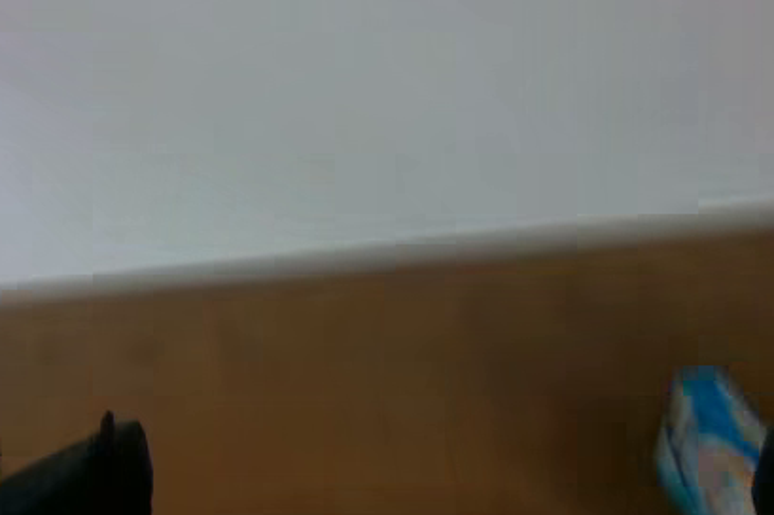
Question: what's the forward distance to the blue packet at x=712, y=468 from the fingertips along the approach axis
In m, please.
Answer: 0.209 m.

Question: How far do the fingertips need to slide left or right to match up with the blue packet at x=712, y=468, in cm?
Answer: Right: 15.6 cm.

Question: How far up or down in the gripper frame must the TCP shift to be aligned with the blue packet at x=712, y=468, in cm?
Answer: Down: 20.2 cm.

